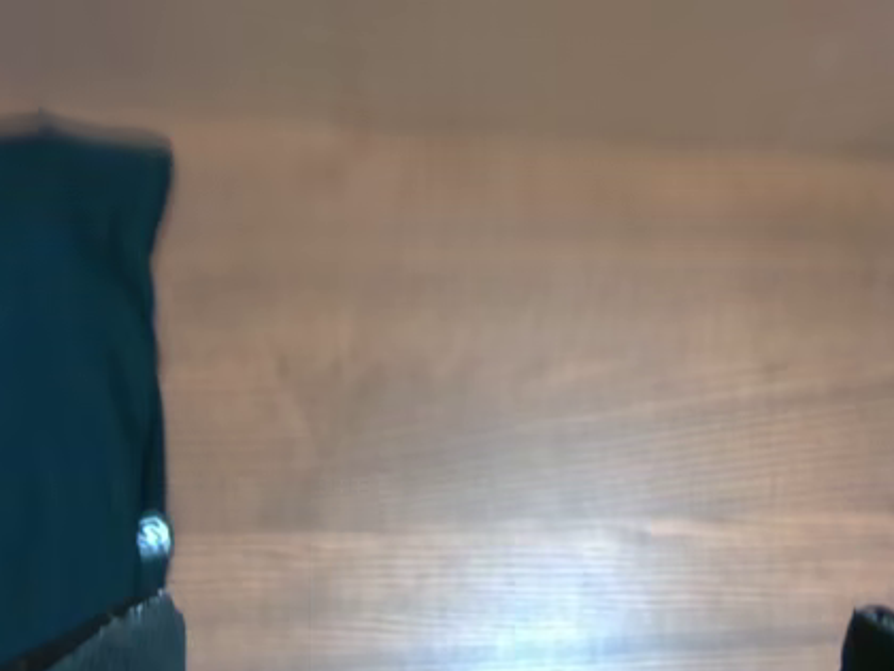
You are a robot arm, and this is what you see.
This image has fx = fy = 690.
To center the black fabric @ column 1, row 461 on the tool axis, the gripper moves 29.0 centimetres left and 13.4 centimetres down.
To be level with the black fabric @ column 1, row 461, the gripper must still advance 25.4 centimetres.
